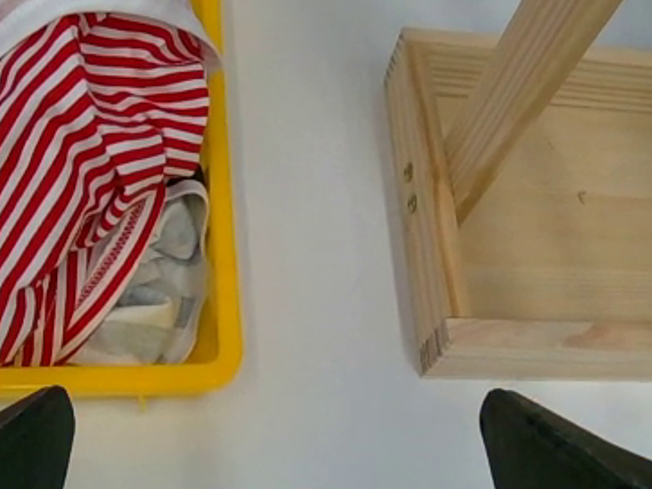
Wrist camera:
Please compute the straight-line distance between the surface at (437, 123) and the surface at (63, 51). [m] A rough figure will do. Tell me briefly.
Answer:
About 0.24 meters, straight-line.
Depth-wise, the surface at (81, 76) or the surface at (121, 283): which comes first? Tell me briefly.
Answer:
The surface at (81, 76) sits closer.
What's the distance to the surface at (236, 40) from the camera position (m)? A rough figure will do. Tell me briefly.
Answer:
Maybe 0.53 meters.
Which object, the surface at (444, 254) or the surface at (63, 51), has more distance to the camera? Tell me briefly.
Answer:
The surface at (444, 254), I'd say.
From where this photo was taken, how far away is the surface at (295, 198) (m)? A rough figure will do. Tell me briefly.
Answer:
It's about 0.47 meters away.
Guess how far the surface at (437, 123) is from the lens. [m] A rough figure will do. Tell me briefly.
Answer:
Approximately 0.46 meters.
